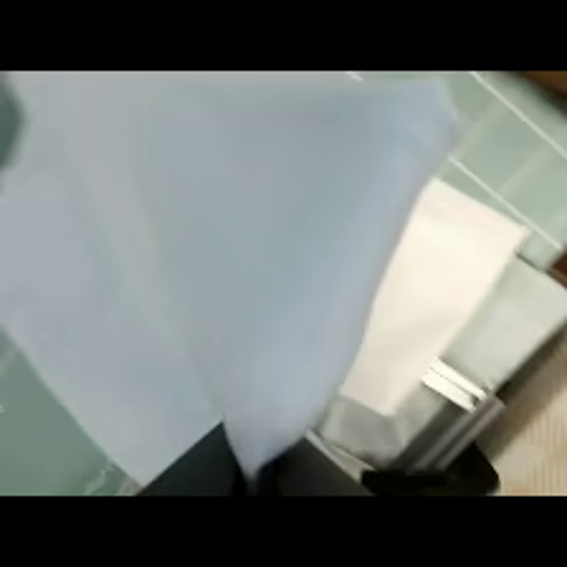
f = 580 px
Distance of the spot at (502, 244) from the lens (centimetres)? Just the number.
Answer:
45.7
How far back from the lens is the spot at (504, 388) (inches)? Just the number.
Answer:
19.6
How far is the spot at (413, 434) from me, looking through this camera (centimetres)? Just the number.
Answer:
50.1
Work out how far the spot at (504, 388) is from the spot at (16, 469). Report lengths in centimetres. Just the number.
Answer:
42.4
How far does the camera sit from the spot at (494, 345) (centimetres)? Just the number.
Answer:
48.2
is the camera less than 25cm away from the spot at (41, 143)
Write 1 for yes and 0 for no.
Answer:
0
